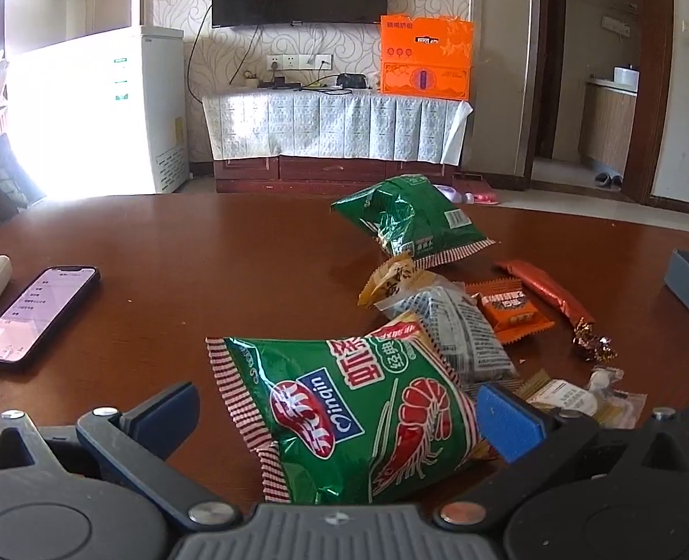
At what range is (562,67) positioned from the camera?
3.078 m

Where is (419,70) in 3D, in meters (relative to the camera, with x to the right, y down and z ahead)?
(0.343, -0.948, 1.746)

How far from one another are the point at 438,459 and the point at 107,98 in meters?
2.006

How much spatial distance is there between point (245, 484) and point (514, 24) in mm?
2499

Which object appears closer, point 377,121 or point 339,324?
point 339,324

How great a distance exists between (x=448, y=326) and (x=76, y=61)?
6.693ft

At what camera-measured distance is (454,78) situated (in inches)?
68.33

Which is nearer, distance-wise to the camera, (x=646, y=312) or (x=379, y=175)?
(x=646, y=312)

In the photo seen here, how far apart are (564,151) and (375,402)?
13.234 feet

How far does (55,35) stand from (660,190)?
4.080 meters

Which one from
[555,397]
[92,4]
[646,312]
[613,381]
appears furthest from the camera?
[92,4]

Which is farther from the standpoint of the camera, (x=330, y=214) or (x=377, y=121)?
(x=377, y=121)

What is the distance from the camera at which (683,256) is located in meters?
0.406

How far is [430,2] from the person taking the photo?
1.920 m

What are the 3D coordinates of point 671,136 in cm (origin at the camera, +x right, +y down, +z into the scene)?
(223.4, -98.1, 214.4)

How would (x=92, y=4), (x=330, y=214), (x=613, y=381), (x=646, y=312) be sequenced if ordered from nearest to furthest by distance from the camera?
1. (x=613, y=381)
2. (x=646, y=312)
3. (x=330, y=214)
4. (x=92, y=4)

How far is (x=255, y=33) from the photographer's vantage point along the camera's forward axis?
2023 mm

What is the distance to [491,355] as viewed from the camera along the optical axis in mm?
269

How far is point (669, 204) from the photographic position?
2.370 m

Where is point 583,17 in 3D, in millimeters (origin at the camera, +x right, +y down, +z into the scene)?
(2140, -2341, 2807)

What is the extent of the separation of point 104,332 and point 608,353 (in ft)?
1.331

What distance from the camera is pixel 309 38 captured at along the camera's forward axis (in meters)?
2.041

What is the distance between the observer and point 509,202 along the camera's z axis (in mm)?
2171
